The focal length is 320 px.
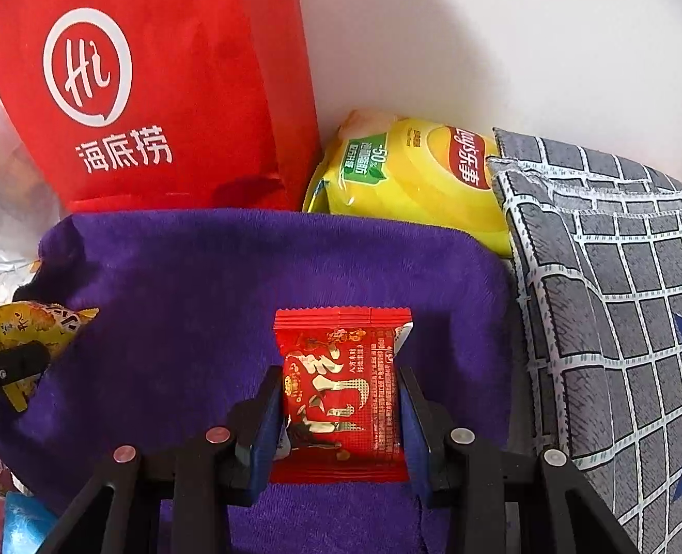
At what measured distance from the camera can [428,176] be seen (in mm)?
192

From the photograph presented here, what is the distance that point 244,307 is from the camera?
0.605ft

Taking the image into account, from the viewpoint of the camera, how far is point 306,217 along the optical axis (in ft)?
0.604

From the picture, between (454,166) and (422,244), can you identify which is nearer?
(422,244)

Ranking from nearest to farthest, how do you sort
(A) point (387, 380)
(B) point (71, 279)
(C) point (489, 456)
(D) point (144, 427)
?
(C) point (489, 456) → (A) point (387, 380) → (D) point (144, 427) → (B) point (71, 279)

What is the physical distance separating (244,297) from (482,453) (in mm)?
158

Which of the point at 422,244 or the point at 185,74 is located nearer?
the point at 185,74

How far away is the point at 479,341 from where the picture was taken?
13.6 cm

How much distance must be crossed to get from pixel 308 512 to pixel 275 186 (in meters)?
0.175

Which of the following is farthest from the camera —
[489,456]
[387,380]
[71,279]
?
[71,279]

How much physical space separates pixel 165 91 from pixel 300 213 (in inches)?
4.21

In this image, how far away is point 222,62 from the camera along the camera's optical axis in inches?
4.45

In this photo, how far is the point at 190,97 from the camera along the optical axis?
12.9 centimetres

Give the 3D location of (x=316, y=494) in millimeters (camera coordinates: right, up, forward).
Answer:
(-11, -100, 122)

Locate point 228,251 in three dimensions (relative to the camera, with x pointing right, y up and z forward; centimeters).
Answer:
(-7.4, 1.7, 20.0)

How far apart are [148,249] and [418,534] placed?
0.248m

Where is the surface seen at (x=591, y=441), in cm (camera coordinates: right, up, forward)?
(10.0, -6.4, 8.4)

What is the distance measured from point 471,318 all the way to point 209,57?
175mm

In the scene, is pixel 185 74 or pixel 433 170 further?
pixel 433 170

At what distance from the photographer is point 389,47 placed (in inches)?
7.62

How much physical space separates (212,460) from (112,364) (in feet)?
0.517

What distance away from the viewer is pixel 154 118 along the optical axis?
0.138m

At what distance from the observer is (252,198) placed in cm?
18.6
